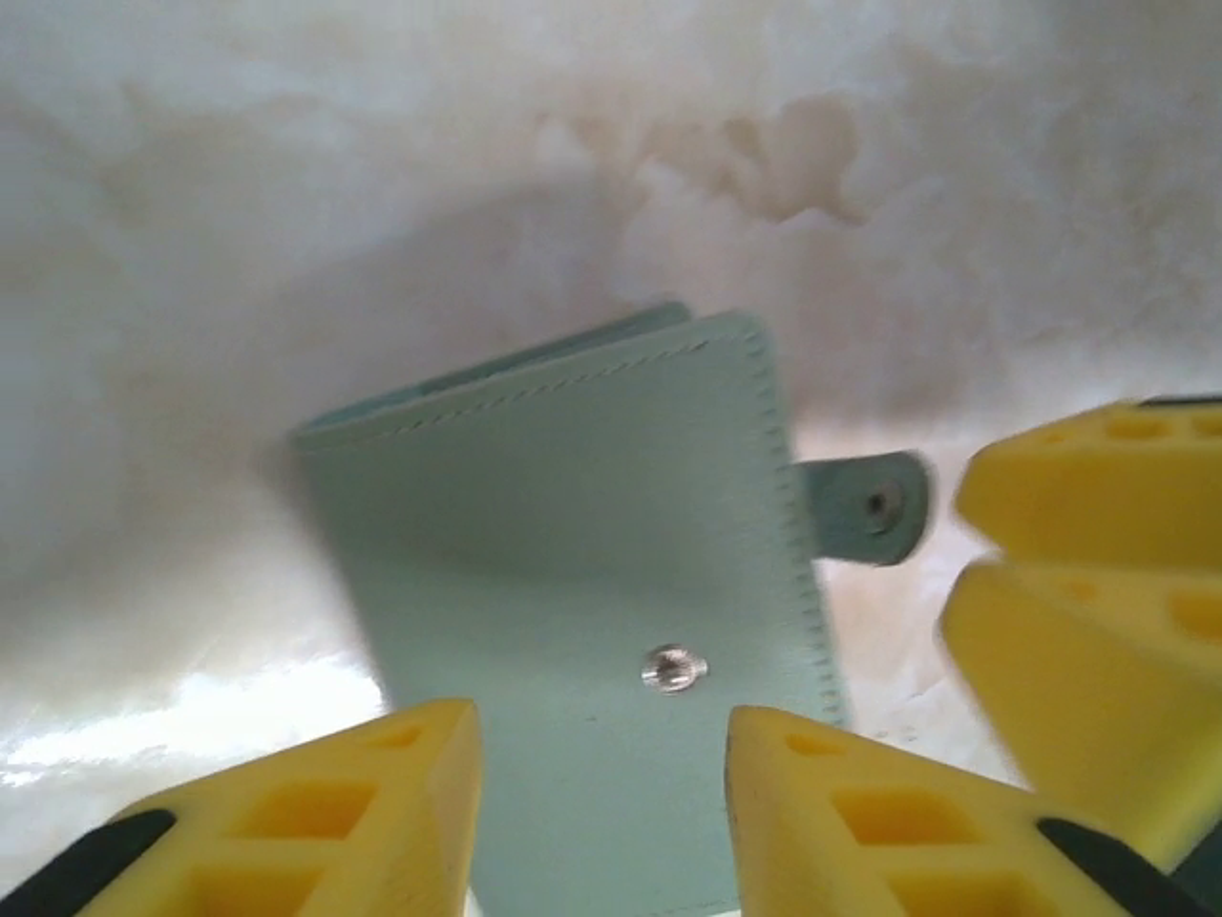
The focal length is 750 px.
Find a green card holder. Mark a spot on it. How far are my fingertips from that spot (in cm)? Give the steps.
Where the fingertips would meet: pixel (604, 739), depth ≈ 9.4 cm
Green card holder: pixel (575, 524), depth ≈ 11.3 cm
Forward = object depth − fingertip depth = 11.3 − 9.4 = 1.9 cm
Right of the fingertips ≈ -0.4 cm
Down from the fingertips ≈ -2.5 cm
Straight-line distance = √(forward² + right² + down²) = √(1.9² + (-0.4)² + (-2.5)²) = 3.2 cm
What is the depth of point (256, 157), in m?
0.111
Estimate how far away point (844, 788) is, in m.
0.070
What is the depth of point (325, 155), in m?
0.116
